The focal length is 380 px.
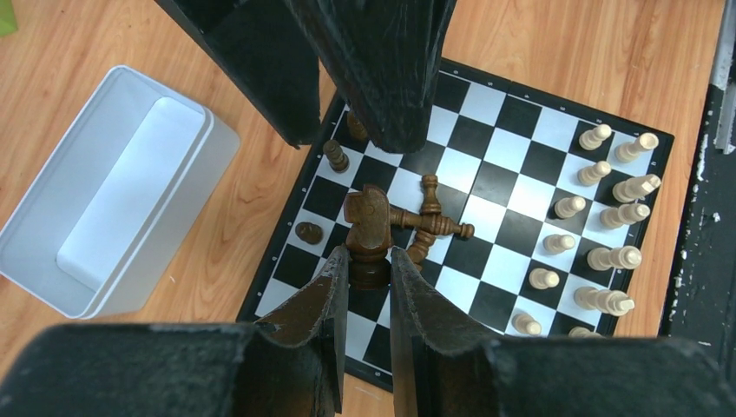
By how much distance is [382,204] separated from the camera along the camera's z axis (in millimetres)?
136

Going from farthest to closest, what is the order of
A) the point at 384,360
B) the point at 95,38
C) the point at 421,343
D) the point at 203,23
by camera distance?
1. the point at 95,38
2. the point at 384,360
3. the point at 203,23
4. the point at 421,343

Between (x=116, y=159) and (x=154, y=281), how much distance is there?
0.410 feet

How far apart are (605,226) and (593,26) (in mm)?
191

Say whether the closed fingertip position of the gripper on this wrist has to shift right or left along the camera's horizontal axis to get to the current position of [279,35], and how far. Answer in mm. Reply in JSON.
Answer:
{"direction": "left", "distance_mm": 31}

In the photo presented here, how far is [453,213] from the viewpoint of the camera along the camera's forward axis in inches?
12.28

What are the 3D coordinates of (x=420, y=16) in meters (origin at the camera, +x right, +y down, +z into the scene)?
(0.010, -0.044, 0.084)

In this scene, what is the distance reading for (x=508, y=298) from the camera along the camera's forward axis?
29.9cm

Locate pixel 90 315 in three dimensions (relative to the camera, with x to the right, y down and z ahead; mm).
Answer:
(-216, 79, 282)

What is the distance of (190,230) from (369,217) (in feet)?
0.876

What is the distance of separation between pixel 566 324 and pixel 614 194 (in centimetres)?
11.2

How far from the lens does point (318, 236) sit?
30.7 centimetres

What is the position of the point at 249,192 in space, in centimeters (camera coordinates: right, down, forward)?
(-11.5, -1.8, 34.4)

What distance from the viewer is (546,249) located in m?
0.300

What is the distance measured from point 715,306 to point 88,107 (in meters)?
0.535

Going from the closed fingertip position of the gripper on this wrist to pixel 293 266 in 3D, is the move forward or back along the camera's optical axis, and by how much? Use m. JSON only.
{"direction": "forward", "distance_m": 0.165}

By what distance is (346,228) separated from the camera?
316mm

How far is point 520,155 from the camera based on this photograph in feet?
1.036

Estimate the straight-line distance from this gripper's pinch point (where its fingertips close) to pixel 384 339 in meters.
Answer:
0.174

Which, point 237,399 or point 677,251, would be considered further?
point 677,251

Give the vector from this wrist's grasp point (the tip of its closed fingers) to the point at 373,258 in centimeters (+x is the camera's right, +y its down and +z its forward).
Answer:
(0.1, 0.0, -1.2)

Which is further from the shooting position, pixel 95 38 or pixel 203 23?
pixel 95 38

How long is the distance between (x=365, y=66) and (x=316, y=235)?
23.2 centimetres

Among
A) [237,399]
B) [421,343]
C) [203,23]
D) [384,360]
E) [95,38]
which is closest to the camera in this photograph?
[237,399]

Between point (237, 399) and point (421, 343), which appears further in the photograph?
point (421, 343)

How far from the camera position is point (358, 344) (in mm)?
301

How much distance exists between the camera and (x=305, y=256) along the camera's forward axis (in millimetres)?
315
